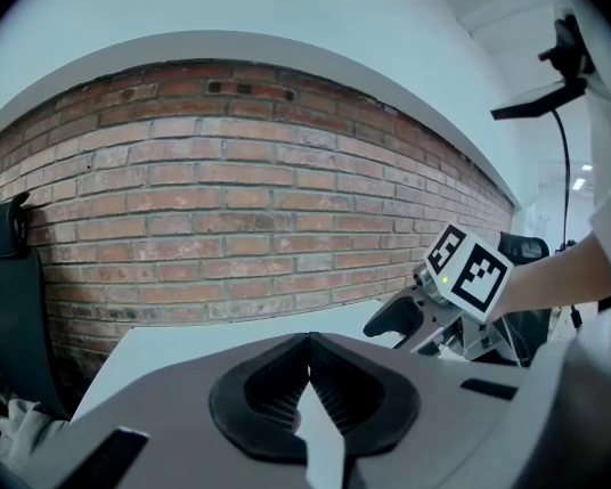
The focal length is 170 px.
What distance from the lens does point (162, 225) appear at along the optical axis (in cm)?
34.5

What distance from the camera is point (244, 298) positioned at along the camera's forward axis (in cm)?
44.3

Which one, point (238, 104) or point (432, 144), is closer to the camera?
point (238, 104)

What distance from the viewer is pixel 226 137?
0.36 meters

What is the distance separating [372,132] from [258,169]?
38.9 centimetres

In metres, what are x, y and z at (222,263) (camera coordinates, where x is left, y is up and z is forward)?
(0.210, -0.048, 0.411)

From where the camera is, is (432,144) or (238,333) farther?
(432,144)

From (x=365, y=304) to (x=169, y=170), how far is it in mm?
706

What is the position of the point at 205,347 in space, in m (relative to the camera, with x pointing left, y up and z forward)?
(0.240, -0.242, 0.338)

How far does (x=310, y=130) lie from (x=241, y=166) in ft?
0.70

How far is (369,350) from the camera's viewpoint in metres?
0.08

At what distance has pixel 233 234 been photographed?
0.41 metres

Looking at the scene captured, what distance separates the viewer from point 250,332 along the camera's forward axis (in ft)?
1.35

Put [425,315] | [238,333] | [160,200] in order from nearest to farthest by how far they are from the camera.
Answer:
[425,315], [160,200], [238,333]

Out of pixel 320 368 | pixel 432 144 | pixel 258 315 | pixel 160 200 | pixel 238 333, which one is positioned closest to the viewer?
pixel 320 368

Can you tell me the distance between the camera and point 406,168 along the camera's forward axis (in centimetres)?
56.6

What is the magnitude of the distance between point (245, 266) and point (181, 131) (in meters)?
0.37

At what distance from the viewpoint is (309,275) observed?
1.637 ft

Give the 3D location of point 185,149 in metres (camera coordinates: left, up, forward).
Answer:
(0.284, 0.228, 0.335)

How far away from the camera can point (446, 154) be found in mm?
650

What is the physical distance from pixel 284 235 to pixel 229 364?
15.52 inches

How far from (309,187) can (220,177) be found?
0.23 meters

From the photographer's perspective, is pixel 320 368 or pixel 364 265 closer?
pixel 320 368
